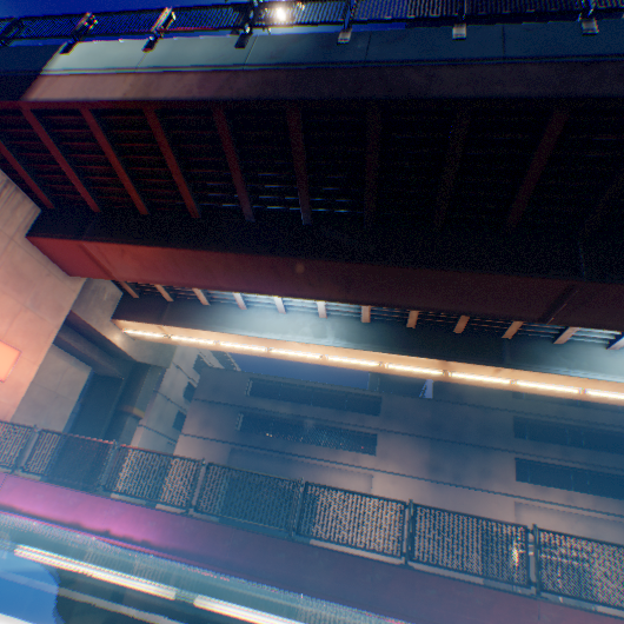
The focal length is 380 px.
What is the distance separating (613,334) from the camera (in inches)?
534

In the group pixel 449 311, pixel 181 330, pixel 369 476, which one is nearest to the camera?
pixel 449 311

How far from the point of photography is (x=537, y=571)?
23.8 feet

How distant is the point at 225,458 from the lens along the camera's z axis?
94.0 ft

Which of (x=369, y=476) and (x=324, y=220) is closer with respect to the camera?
(x=324, y=220)

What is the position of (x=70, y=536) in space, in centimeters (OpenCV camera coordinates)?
(-343, 319, 506)

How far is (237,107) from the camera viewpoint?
864 cm

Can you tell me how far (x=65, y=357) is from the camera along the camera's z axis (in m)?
17.6

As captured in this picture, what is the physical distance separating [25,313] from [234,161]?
8.86m

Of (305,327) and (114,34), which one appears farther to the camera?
(305,327)

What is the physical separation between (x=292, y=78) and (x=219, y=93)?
1.66 meters

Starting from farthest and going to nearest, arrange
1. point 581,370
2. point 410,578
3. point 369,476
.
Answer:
point 369,476 → point 581,370 → point 410,578

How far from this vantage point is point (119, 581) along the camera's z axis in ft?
12.9

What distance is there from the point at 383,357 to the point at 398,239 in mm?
5929

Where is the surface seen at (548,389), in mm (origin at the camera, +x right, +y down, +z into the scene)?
(9164, 3050, 14681)

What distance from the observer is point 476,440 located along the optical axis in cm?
2746

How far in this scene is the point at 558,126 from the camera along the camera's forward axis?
774 cm

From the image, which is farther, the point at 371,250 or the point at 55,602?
the point at 371,250

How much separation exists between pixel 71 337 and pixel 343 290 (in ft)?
42.0

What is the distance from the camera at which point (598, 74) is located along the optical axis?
753cm

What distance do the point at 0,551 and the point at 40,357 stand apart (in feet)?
35.2

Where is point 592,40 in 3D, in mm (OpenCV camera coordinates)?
(5606, -5384, 8036)

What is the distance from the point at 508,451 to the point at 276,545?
24897 millimetres
